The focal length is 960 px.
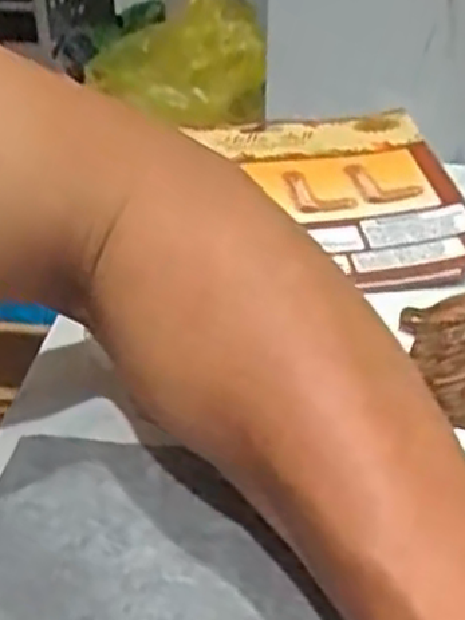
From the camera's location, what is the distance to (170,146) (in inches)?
13.80

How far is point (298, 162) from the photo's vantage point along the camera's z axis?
591mm

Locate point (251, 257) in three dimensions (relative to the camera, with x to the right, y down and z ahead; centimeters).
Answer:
(0.6, -1.7, 31.7)

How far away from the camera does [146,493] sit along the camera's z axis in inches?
14.04

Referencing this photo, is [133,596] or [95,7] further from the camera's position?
[95,7]

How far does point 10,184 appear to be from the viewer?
1.058 feet

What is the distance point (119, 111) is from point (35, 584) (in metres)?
0.168

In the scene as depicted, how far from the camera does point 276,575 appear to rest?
32.4cm

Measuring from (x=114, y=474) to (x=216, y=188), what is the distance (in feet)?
0.379

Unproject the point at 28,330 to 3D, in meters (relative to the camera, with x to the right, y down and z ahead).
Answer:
(-0.213, 0.021, 1.012)

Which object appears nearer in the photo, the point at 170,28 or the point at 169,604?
the point at 169,604

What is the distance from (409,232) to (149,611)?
27.3cm

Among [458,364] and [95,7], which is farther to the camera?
[95,7]

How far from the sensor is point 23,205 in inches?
12.65

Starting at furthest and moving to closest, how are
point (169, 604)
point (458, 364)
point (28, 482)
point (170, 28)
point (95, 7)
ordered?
point (95, 7)
point (170, 28)
point (458, 364)
point (28, 482)
point (169, 604)

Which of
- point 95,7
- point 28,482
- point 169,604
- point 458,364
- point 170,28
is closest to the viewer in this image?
point 169,604

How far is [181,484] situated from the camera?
36.1 cm

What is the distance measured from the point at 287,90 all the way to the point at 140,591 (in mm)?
1122

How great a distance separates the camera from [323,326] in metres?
0.302

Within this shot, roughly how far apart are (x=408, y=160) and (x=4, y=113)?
1.027ft

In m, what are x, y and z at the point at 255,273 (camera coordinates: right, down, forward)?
(0.007, -0.012, 0.314)

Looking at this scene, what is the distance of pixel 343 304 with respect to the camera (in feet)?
1.020
